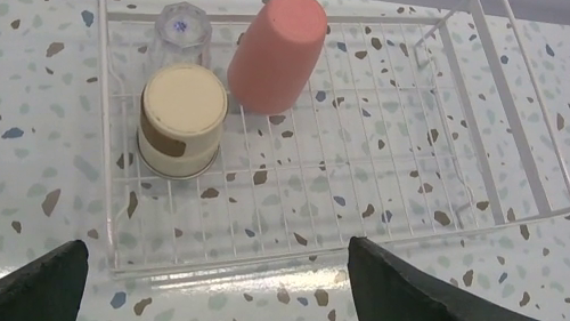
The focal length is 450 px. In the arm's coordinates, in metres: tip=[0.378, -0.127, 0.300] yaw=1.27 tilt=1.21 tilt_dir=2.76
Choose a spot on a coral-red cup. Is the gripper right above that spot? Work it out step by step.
Coral-red cup: at (277, 53)
Going straight down, the gripper lands at: (167, 308)
Offset right in the picture ≈ 0.070 m
Offset up in the picture ≈ 0.192 m
Picture right, in the arm's axes = (cos(yaw), sin(yaw)) = (cos(1.27), sin(1.27)) = (0.296, 0.955)
Picture up, in the arm's axes = (-sin(yaw), cos(yaw)) = (-0.955, 0.296)
Move = offset right * picture right + offset up * picture up = 0.070 * (0.296, 0.955) + 0.192 * (-0.955, 0.296) = (-0.163, 0.124) m
Goal = tip + move = (0.378, -0.127) + (-0.163, 0.124) = (0.215, -0.003) m
Distance to move = sqrt((-0.163)^2 + 0.124^2) = 0.205 m
Lined up (within 0.02 m)? 0.205 >= 0.02, so no
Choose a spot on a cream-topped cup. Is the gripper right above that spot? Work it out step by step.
Cream-topped cup: at (184, 106)
Going straight down, the gripper lands at: (167, 308)
Offset right in the picture ≈ -0.003 m
Offset up in the picture ≈ 0.137 m
Picture right, in the arm's axes = (cos(yaw), sin(yaw)) = (cos(1.27), sin(1.27)) = (0.296, 0.955)
Picture up, in the arm's axes = (-sin(yaw), cos(yaw)) = (-0.955, 0.296)
Move = offset right * picture right + offset up * picture up = -0.003 * (0.296, 0.955) + 0.137 * (-0.955, 0.296) = (-0.132, 0.038) m
Goal = tip + move = (0.378, -0.127) + (-0.132, 0.038) = (0.246, -0.089) m
Distance to move = sqrt((-0.132)^2 + 0.038^2) = 0.137 m
Lined up (within 0.02 m)? 0.137 >= 0.02, so no
